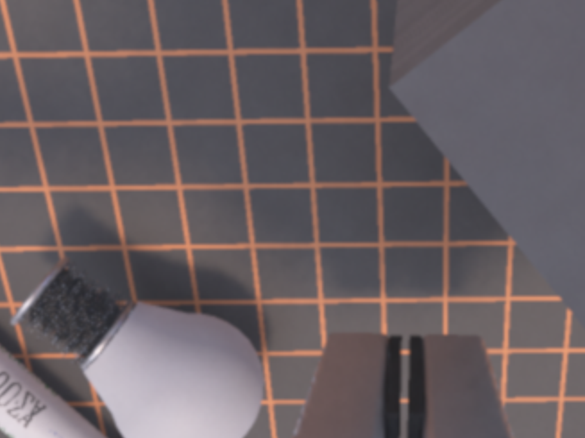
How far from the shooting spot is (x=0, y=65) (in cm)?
12.6

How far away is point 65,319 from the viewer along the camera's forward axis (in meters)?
0.125

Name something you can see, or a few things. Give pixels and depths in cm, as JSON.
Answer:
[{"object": "bulb", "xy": [154, 367], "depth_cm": 12.1}]

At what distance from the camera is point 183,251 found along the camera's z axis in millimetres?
136

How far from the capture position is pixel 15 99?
0.128 m

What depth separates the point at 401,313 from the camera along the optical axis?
13.5cm

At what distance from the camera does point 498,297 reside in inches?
5.14
